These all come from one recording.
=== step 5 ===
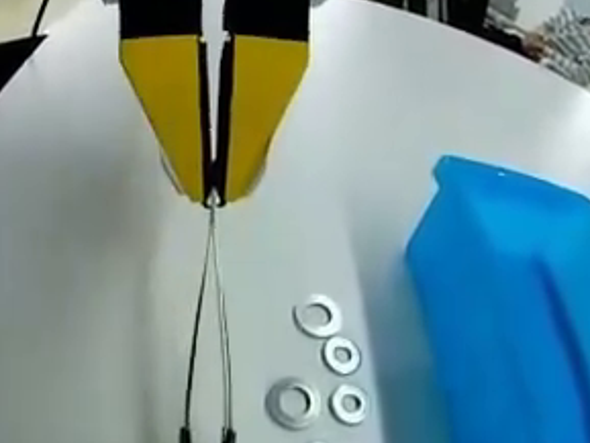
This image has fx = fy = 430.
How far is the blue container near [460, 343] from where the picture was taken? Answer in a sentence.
The blue container near [460, 343] sits about 0.151 m away.
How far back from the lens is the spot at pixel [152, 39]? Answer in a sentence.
I'd say 0.099 m.
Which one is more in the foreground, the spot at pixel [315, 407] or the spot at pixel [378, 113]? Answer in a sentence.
That would be the spot at pixel [315, 407].
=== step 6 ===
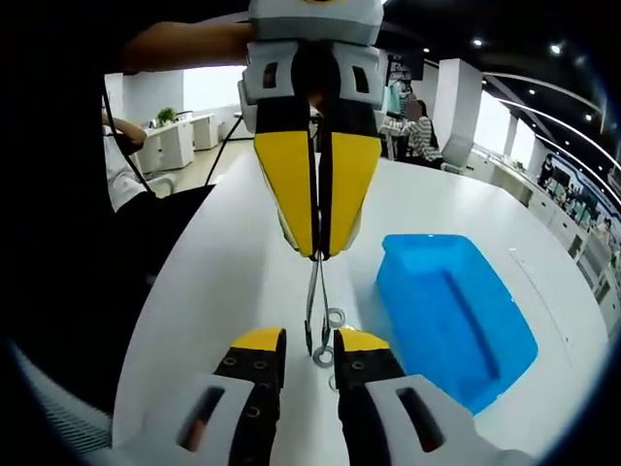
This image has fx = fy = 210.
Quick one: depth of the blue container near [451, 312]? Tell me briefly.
Estimated at 0.169 m.
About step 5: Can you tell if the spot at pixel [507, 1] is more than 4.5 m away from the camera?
No
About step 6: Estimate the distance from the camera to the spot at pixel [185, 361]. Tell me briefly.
0.119 m, roughly.
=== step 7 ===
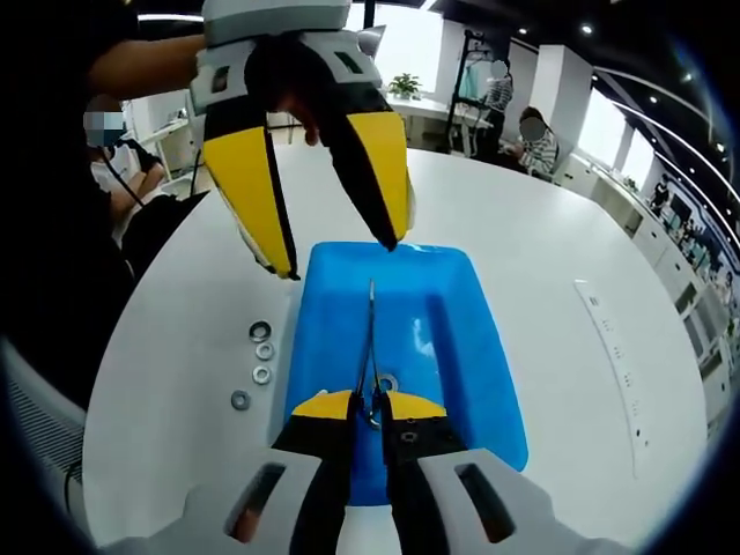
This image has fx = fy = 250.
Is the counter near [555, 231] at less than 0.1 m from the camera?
No
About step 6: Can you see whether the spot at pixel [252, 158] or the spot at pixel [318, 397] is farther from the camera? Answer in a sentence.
The spot at pixel [252, 158] is deeper.
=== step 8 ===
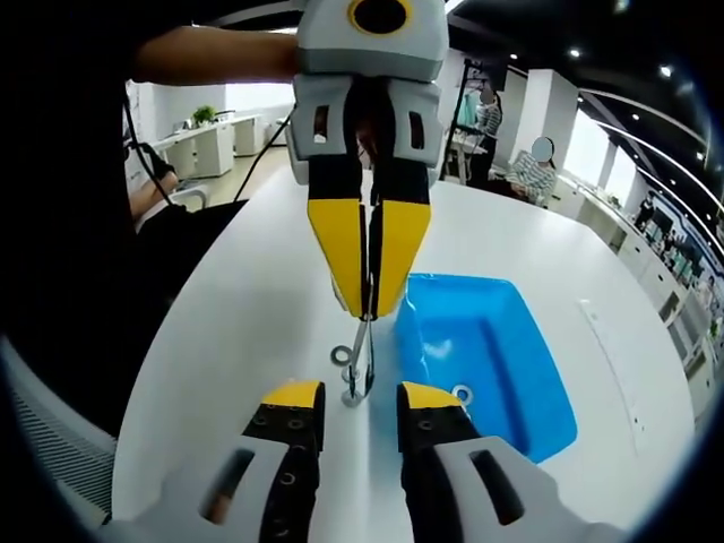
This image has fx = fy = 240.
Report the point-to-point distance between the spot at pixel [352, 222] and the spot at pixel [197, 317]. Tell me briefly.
Best guess: 0.204 m.
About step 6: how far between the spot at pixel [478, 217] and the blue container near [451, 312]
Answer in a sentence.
The distance is about 0.327 m.
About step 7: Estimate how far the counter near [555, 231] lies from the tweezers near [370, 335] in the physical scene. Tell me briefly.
Roughly 0.403 m.
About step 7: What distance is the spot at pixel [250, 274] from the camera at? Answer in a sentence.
I'd estimate 0.224 m.
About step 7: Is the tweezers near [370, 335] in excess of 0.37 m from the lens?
No
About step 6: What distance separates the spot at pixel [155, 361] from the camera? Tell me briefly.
0.110 m, roughly.
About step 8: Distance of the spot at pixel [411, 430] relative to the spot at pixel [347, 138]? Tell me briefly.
About 0.121 m, straight-line.
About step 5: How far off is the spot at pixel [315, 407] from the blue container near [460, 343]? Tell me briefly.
Close to 0.060 m.
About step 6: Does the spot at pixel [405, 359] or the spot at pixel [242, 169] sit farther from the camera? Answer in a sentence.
The spot at pixel [242, 169] is deeper.
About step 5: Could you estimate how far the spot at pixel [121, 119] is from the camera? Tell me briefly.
Depth: 0.232 m.
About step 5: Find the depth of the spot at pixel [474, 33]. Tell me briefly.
Approximately 1.948 m.
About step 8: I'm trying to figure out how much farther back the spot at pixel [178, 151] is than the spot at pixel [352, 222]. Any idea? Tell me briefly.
Around 2.109 m deeper.
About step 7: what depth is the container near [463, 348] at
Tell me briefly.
Depth: 0.168 m.
